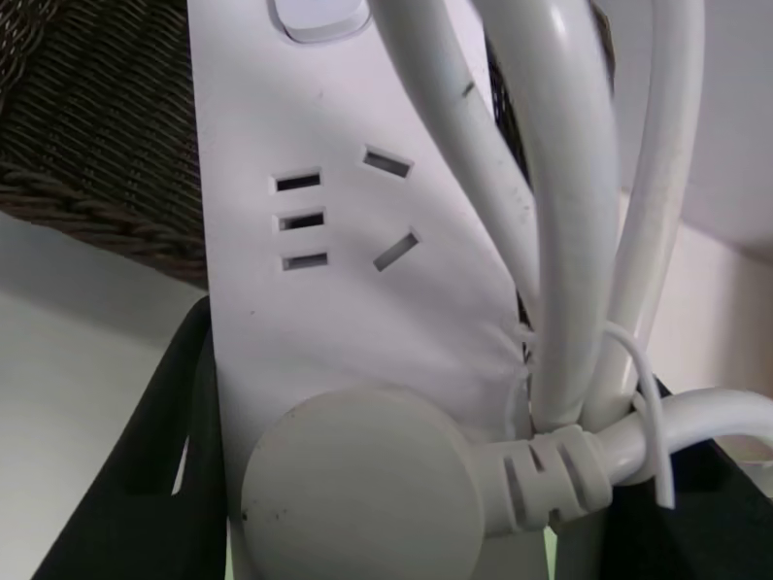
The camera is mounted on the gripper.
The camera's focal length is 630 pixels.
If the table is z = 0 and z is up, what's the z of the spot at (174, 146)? 2.0 cm
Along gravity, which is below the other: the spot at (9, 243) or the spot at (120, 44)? The spot at (9, 243)
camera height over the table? 31.9 cm
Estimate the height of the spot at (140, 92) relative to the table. 2.1 cm
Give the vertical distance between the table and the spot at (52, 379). 0.0 cm
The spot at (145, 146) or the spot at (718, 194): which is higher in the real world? The spot at (718, 194)
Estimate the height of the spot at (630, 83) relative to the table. 8.9 cm
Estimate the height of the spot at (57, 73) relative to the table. 1.9 cm
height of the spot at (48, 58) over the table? 2.0 cm
